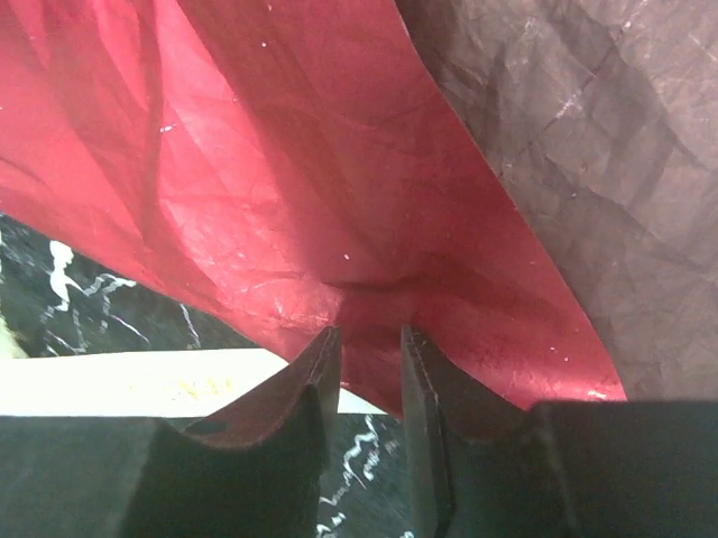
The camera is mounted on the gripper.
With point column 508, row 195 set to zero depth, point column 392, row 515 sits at 0.06 m.
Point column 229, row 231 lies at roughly 0.15 m from the camera.
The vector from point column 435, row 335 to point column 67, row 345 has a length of 0.15 m.
